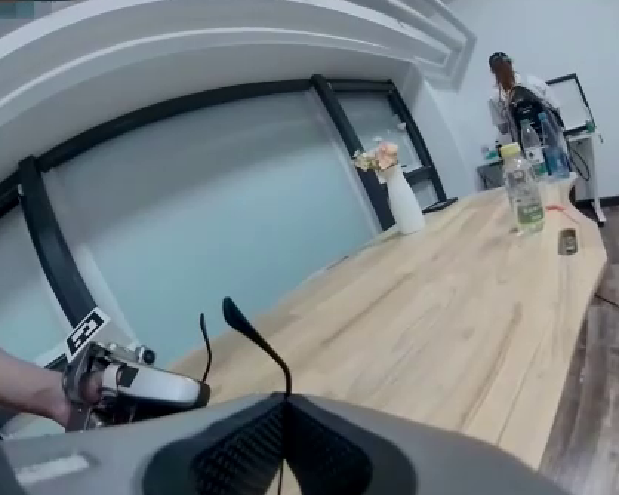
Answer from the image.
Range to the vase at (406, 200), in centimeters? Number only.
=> 79.5
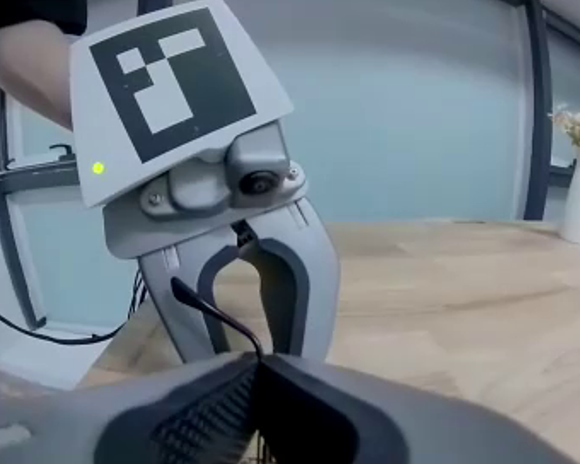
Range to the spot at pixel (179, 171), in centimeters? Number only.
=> 10.3
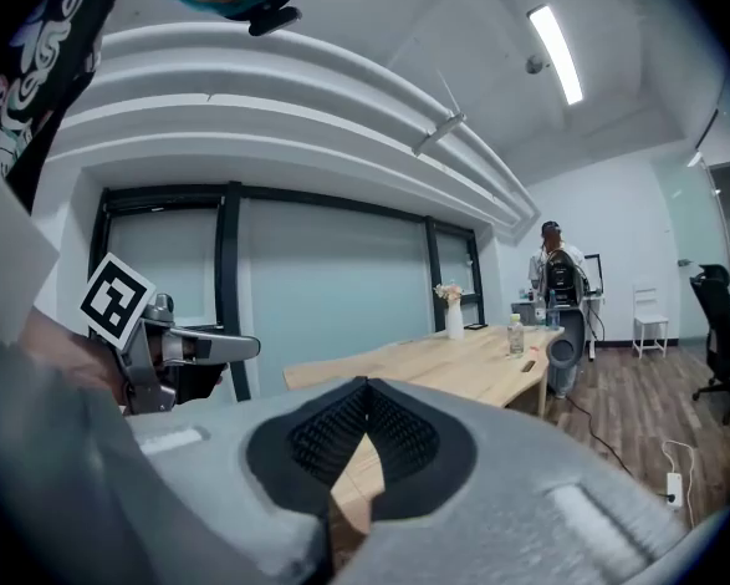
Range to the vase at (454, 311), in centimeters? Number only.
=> 108.3
